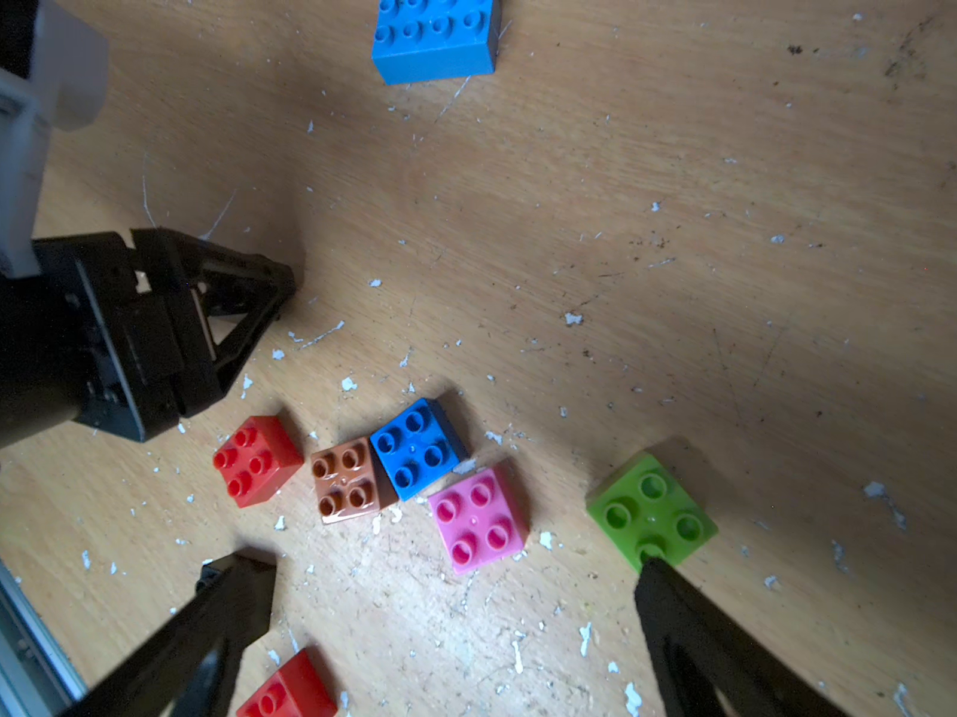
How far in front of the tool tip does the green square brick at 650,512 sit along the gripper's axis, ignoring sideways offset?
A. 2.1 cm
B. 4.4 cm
B.

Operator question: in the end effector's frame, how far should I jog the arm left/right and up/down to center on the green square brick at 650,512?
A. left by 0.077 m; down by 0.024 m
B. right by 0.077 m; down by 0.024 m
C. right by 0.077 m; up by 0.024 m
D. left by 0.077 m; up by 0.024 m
B.

